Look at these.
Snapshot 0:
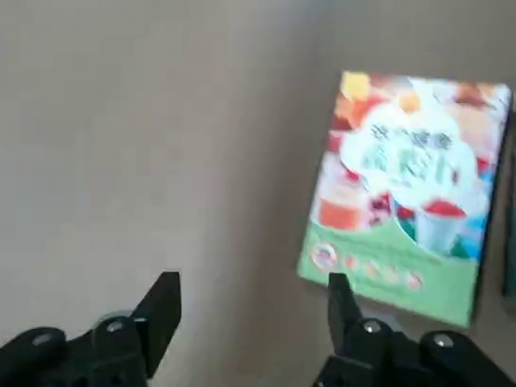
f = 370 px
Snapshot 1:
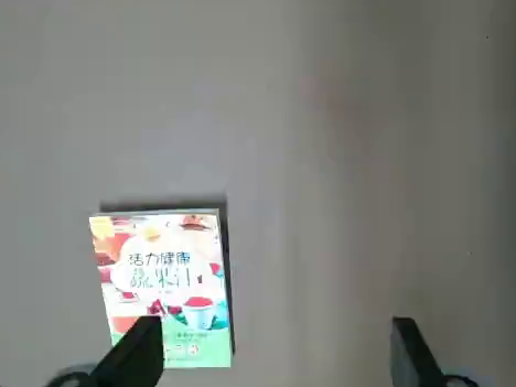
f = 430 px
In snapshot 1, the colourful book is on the left.
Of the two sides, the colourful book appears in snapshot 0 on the right.
